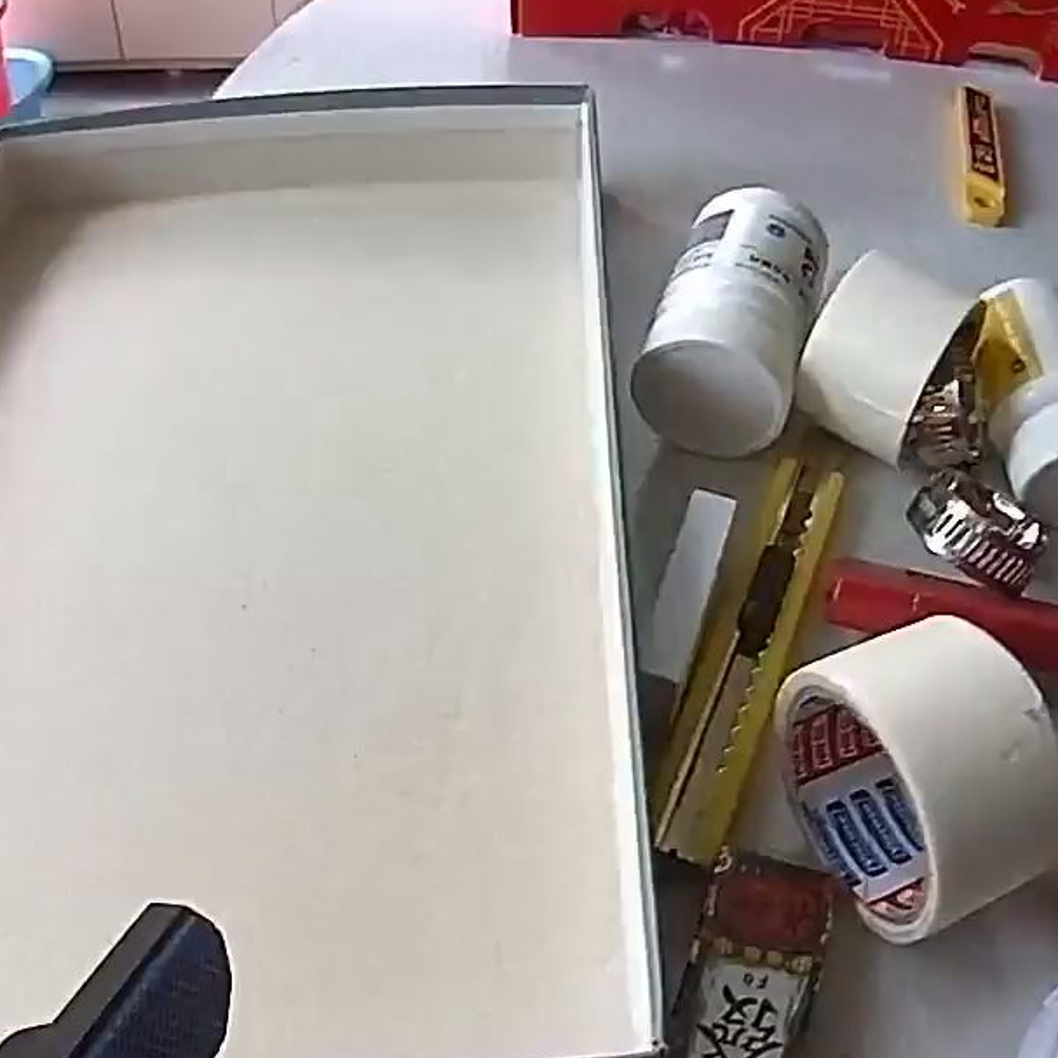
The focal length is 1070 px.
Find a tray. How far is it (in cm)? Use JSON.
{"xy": [182, 548], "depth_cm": 25.5}
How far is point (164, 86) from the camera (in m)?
1.34
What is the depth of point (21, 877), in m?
0.19
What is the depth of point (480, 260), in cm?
32.5
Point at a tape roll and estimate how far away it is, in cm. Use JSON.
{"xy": [928, 785], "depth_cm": 16.7}
